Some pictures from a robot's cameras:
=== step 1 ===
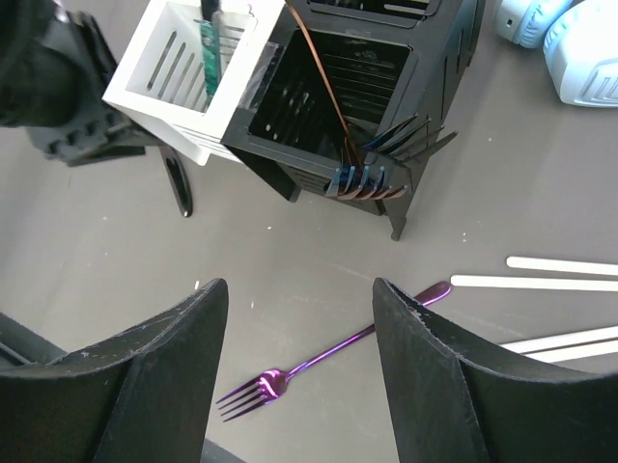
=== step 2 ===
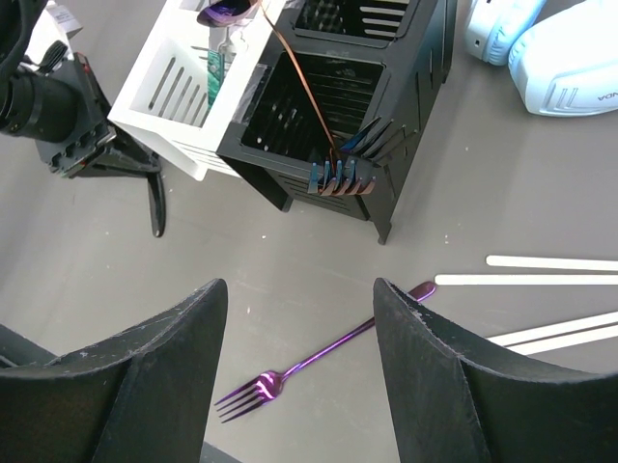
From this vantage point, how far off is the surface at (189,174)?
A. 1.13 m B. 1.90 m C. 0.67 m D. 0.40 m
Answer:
D. 0.40 m
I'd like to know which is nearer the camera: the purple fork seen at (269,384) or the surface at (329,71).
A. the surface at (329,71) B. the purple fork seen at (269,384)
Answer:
A. the surface at (329,71)
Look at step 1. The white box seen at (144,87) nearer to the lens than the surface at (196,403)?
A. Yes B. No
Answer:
B. No
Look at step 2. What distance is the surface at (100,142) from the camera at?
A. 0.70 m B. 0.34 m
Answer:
B. 0.34 m
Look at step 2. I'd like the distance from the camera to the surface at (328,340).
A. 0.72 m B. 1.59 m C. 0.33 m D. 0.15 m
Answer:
C. 0.33 m
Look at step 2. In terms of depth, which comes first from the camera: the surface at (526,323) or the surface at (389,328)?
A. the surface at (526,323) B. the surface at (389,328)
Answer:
B. the surface at (389,328)
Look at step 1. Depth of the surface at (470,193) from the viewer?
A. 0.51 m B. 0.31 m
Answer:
B. 0.31 m
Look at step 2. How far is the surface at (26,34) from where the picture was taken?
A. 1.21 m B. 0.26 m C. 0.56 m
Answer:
B. 0.26 m
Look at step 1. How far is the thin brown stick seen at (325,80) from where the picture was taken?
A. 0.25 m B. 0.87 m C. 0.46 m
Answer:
A. 0.25 m
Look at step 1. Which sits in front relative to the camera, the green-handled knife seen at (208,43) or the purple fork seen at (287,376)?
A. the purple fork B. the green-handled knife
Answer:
B. the green-handled knife
